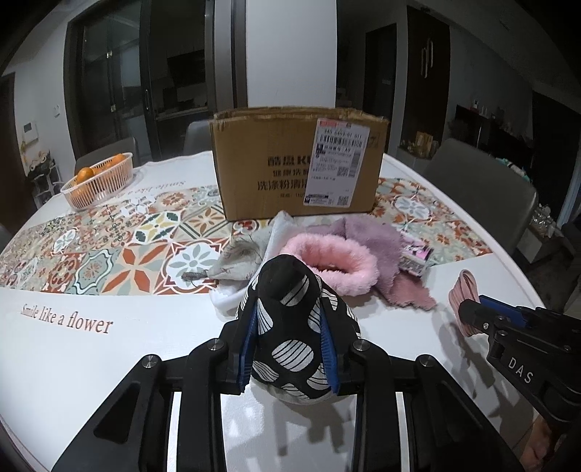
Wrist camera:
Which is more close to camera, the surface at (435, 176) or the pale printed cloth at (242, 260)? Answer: the pale printed cloth at (242, 260)
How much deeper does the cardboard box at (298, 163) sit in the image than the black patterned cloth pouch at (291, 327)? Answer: 7.1 inches
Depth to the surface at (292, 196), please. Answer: 12.0 inches
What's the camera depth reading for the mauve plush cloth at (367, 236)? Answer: 9.1 inches
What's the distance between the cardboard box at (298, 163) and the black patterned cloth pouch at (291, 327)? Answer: 9.0 inches
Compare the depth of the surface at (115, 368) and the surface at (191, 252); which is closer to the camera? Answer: the surface at (115, 368)
